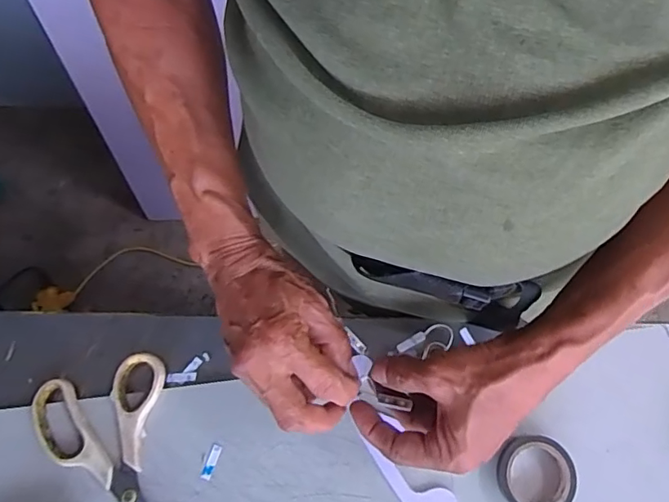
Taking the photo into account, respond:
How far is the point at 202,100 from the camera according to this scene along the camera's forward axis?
1.238 feet

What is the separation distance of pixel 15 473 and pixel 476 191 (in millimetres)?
435

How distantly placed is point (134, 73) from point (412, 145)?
23.3cm

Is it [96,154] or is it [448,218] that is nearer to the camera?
[448,218]

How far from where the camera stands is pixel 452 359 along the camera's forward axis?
0.32 meters

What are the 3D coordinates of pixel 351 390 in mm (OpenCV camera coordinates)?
(14, 95, 359)

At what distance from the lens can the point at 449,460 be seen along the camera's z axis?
1.064 ft

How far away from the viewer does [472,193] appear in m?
0.24

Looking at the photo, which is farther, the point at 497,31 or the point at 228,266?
the point at 228,266

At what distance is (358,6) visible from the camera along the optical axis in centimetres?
23.2

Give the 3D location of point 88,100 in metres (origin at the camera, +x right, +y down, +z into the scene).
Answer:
(-0.486, -0.309, 1.095)

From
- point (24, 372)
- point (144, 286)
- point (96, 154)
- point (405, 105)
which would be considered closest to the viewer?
point (405, 105)

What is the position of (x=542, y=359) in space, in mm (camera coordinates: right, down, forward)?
(127, 65, 298)

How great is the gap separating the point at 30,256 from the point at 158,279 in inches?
12.32

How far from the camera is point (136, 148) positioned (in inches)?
47.31

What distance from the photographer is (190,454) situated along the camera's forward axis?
17.43 inches

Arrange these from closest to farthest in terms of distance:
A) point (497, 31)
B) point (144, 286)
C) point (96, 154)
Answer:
point (497, 31), point (144, 286), point (96, 154)

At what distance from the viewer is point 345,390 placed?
353mm

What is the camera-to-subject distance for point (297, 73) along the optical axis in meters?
0.24

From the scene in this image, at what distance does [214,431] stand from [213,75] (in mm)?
285

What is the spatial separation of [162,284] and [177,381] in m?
0.91

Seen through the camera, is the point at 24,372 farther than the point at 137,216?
No

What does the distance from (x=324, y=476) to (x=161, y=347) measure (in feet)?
0.59
